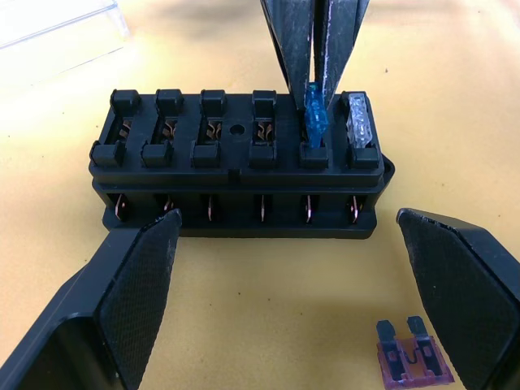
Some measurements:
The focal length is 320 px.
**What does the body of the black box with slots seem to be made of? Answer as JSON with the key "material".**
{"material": "plastic"}

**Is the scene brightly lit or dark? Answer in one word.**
Bright

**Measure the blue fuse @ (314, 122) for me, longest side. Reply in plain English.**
I'd guess 2.0 cm.

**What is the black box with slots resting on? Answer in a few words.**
a yellowish tabletop

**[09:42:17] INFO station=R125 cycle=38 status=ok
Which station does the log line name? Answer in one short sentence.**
The log line names station R125.

